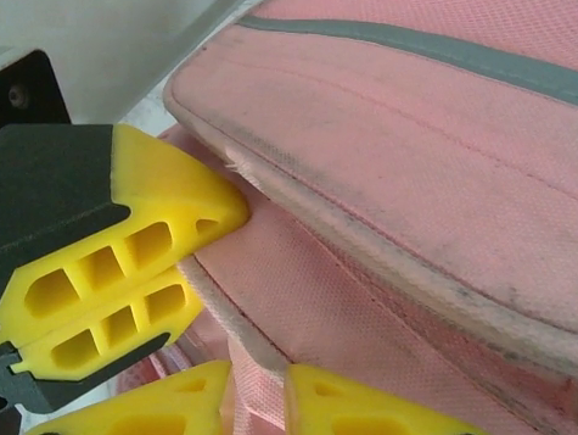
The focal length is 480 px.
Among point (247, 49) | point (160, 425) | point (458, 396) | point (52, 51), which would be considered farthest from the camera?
point (52, 51)

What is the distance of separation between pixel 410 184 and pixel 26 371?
0.311 ft

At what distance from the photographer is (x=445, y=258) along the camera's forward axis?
9.0cm

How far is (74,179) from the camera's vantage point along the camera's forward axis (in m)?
0.10

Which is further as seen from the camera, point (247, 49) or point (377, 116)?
point (247, 49)

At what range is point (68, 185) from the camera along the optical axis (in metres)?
0.10

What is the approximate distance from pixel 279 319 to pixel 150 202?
38 millimetres

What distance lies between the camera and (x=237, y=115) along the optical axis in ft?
0.46

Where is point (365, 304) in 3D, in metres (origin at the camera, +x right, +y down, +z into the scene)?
(0.016, 0.019, 0.105)

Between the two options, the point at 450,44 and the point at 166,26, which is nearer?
the point at 450,44

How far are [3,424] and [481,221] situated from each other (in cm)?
12.7

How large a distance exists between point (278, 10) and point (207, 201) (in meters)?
0.12

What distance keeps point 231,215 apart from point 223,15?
15.48 inches

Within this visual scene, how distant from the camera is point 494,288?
0.08m

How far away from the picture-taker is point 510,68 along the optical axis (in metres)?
0.12

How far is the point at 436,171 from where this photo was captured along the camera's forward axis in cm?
10.7

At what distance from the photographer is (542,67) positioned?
11.9cm

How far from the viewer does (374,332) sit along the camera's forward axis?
102 mm

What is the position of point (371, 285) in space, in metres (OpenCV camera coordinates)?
(0.018, 0.015, 0.105)

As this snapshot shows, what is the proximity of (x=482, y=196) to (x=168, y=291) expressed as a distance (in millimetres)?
80

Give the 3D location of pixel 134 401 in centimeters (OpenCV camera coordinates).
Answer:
(-2.4, 2.8, 7.3)

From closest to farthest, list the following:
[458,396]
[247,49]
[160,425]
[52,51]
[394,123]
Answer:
[160,425] < [458,396] < [394,123] < [247,49] < [52,51]

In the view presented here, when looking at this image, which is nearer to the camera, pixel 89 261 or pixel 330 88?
pixel 89 261
